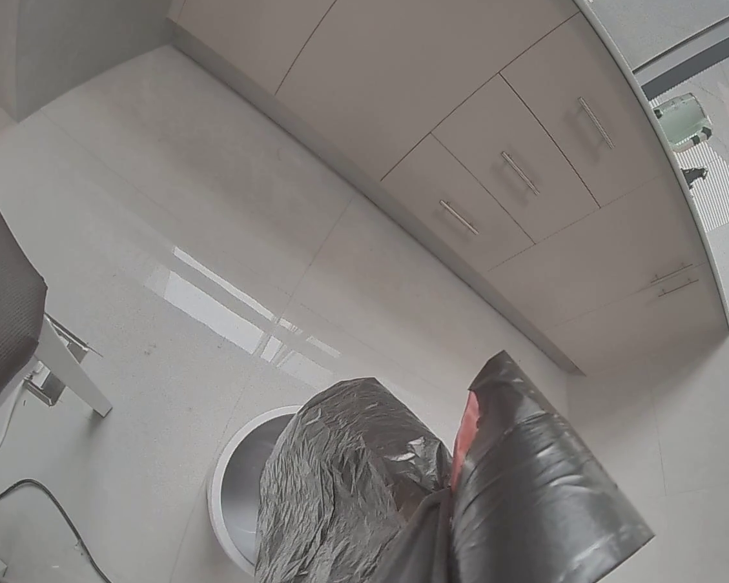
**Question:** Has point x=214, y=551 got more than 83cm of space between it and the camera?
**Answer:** no

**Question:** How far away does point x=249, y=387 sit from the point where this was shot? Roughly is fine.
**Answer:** Maybe 25in.

